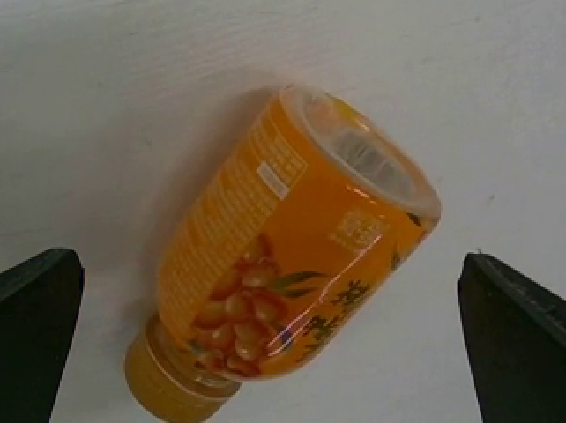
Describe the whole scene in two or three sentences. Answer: An orange bottle with a darker yellow-orange cap lies on its side on a plain whitish surface. Its label shows a cluster of orange berries with green leaves and some printed text. Two dark gripper fingers reach in from the left and right edges of the view.
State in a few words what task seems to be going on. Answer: Picking up a bottle
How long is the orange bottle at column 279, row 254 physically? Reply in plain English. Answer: Lengthwise, the orange bottle at column 279, row 254 comes in at around 122 millimeters.
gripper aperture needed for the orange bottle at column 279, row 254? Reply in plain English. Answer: The orange bottle at column 279, row 254 measures 60 millimeters across.
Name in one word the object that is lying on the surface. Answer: Bottle
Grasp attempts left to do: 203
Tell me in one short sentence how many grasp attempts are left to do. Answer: There are 203 grasp attempts left to do.
